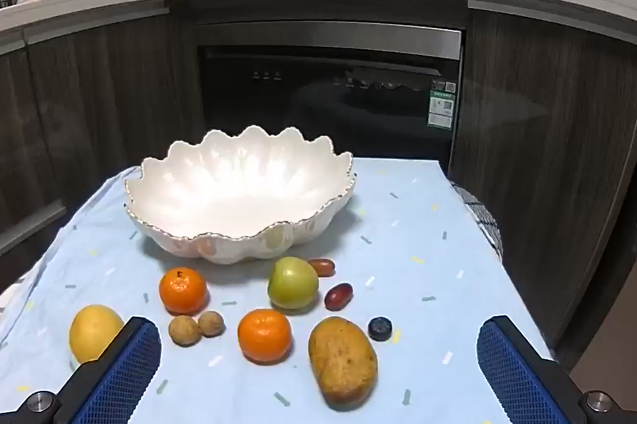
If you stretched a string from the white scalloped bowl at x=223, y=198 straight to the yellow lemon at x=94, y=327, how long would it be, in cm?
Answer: about 29.2 centimetres
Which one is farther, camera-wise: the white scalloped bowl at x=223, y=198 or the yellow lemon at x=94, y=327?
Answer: the white scalloped bowl
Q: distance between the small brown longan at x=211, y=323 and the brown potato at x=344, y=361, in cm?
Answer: about 12.5 centimetres
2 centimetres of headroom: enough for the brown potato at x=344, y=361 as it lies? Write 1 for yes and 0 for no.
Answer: 0
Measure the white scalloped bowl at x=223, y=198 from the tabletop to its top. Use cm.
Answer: about 6.6 centimetres
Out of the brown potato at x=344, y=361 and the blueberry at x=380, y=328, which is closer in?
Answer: the brown potato
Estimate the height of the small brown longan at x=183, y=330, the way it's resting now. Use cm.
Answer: about 1.8 centimetres
